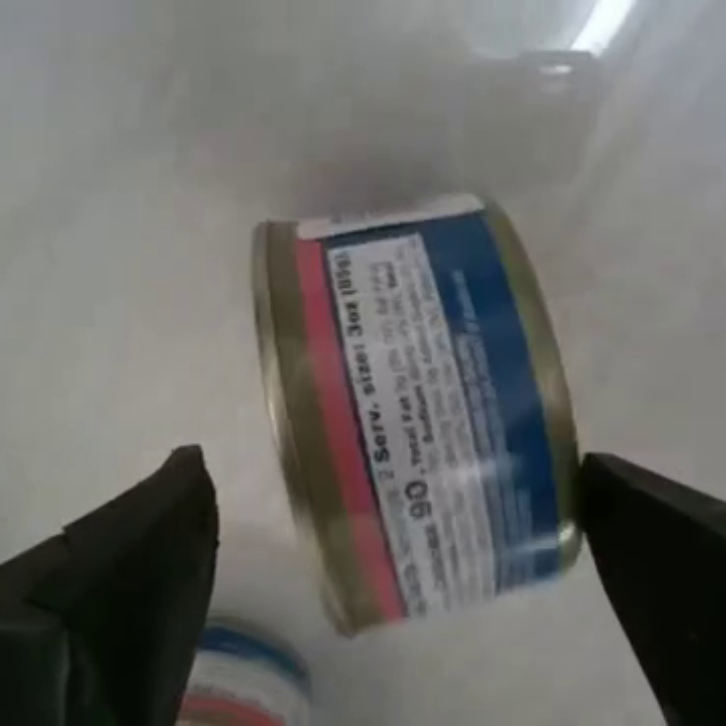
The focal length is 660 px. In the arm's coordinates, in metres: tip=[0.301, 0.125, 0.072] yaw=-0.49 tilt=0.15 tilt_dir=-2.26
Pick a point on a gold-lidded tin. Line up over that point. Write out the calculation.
Gold-lidded tin: pixel (408, 349)
Spot straight below the gripper: (407, 477)
Error right in the picture ≈ -0.001 m
Error up in the picture ≈ 0.025 m
Picture right, in the arm's axes = (cos(yaw), sin(yaw)) = (cos(-0.49), sin(-0.49)) = (0.882, -0.471)
Picture up, in the arm's axes = (-sin(yaw), cos(yaw)) = (0.471, 0.882)
Move = error right * picture right + error up * picture up = -0.001 * (0.882, -0.471) + 0.025 * (0.471, 0.882) = (0.011, 0.023) m
Target = tip + move = (0.301, 0.125) + (0.011, 0.023) = (0.312, 0.148) m
Length of the move = sqrt(0.011^2 + 0.023^2) = 0.025 m
Lined up before the move (within 0.02 m)? 0.025 >= 0.02, so no
